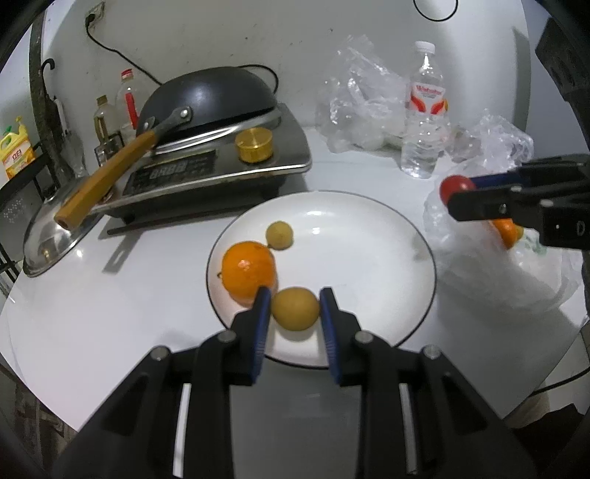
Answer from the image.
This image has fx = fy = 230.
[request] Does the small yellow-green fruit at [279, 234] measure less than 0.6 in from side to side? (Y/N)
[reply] N
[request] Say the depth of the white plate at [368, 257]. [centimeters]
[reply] 19.2 cm
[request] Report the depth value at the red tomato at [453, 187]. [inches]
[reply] 4.5 in
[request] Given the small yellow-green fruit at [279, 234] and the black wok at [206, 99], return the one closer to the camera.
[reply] The small yellow-green fruit
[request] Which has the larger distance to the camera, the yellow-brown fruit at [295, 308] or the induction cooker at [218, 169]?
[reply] The induction cooker
